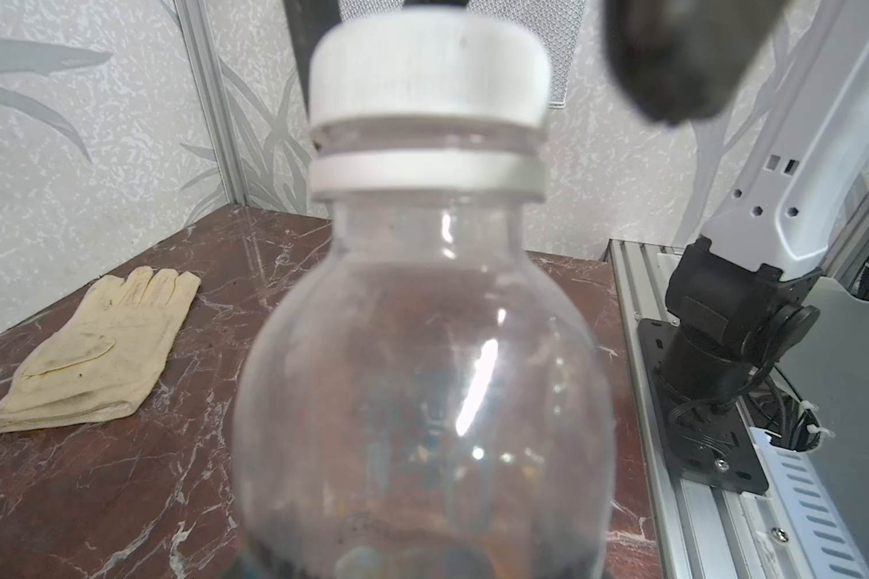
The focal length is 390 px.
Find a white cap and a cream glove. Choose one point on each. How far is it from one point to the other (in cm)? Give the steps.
White cap: at (423, 61), depth: about 4.8 cm
Cream glove: at (88, 377), depth: about 40.1 cm
Offset across the image: about 34.8 cm
Depth offset = 40.1 - 4.8 = 35.3 cm
Total distance = sqrt(offset across the image^2 + depth offset^2) = sqrt(34.8^2 + 35.3^2) = 49.6 cm
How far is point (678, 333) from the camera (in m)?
0.369
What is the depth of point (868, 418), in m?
0.375
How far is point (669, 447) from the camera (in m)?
0.335
